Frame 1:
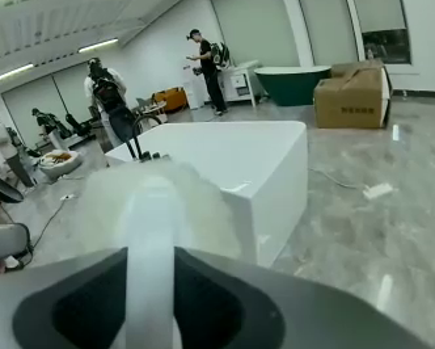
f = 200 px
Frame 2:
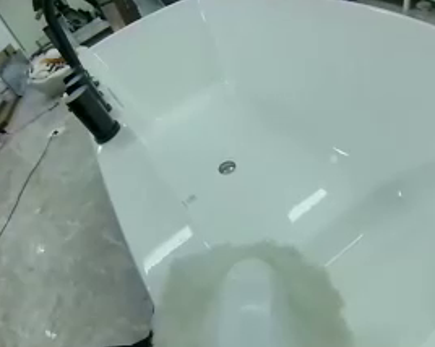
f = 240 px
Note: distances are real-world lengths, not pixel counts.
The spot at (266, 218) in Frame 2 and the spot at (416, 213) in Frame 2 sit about 0.4 m from each other.
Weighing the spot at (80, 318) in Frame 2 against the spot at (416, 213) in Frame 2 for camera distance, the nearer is the spot at (416, 213) in Frame 2.
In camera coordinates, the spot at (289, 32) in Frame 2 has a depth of 0.8 m.
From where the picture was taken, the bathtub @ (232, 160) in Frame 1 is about 1.6 m away.
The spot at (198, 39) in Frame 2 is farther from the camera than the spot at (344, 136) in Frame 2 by 0.5 m.
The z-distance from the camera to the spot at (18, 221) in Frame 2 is 1.4 m.
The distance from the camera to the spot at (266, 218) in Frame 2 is 0.7 m.
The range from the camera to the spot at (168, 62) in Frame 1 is 4.9 m.
